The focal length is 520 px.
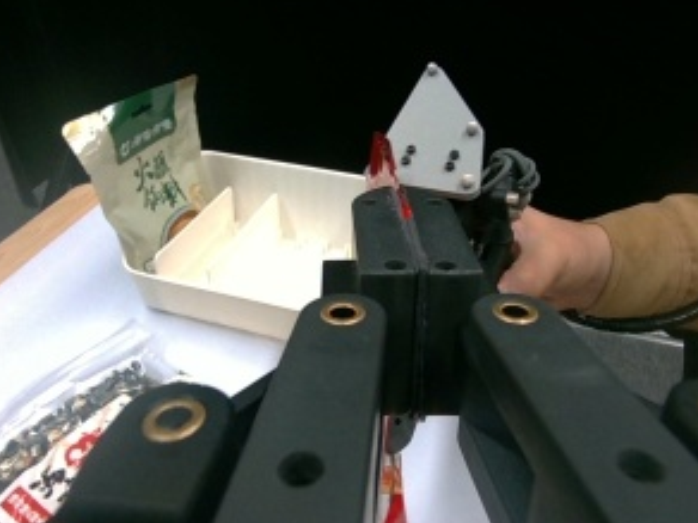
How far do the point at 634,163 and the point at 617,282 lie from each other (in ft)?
1.531

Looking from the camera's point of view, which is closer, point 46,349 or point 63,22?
point 46,349

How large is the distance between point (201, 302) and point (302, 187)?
144mm

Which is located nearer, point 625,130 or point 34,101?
point 625,130

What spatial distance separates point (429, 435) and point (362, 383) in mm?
326

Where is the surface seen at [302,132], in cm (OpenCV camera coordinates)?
(-8.2, -23.1, 92.9)

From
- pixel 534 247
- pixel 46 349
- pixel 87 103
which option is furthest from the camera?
pixel 87 103

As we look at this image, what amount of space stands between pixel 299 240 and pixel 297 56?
458mm

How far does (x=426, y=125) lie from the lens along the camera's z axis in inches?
10.02

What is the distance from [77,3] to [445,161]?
1.147 m

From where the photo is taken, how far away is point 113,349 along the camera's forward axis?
0.414m

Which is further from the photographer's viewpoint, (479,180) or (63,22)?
(63,22)

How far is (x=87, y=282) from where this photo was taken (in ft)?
1.618

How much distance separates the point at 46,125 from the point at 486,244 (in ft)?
4.835

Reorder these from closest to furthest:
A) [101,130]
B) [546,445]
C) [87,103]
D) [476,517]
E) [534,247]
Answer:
[546,445]
[534,247]
[476,517]
[101,130]
[87,103]

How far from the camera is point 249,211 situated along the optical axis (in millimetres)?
521

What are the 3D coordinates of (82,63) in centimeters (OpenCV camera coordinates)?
(-60.5, -45.1, 118.5)

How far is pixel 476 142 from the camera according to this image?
0.803ft

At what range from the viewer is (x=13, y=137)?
1.360 metres

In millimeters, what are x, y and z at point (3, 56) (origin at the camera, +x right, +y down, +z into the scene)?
(-826, -493, 1252)

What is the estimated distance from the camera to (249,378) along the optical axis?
40.4cm

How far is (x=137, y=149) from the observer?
0.426 metres

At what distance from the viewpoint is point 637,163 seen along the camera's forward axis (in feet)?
2.328
